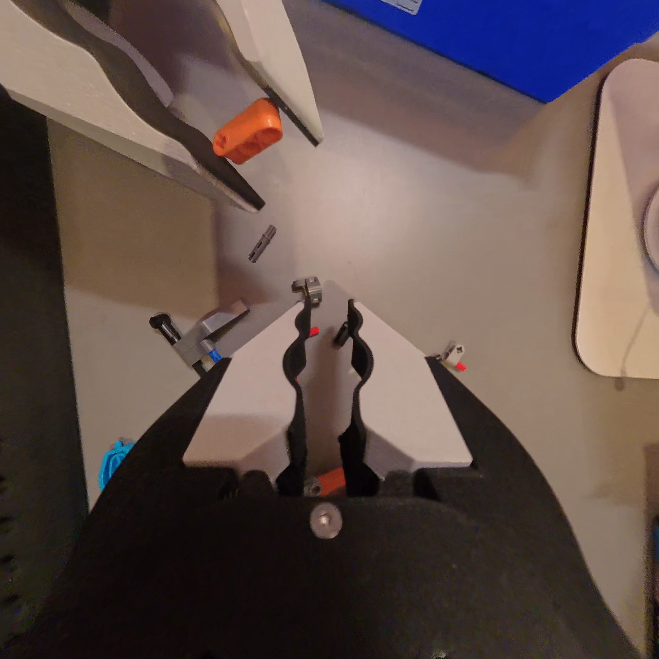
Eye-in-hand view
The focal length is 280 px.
Can you tell how far the small grey connector seen at <308, 286> is from the camera, in centimetres? Round it. 18
How much distance separates the camera from the spot at <461, 182>, in centimetres? Round it. 19
Give me the depth of the spot at <171, 271>. (in centimetres) Round it. 17
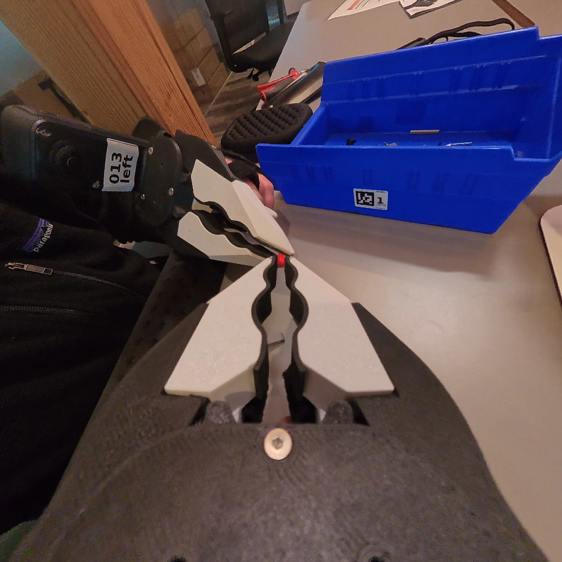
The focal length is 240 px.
Can you tell how far the spot at <505, 266> is from the camera, in centimetres? Round it. 23
How much distance separates the camera from the blue bin seen at <426, 170>, in centimetres? Round it. 22
Give me the depth of the spot at <131, 106>. (in centimetres) Round it. 48
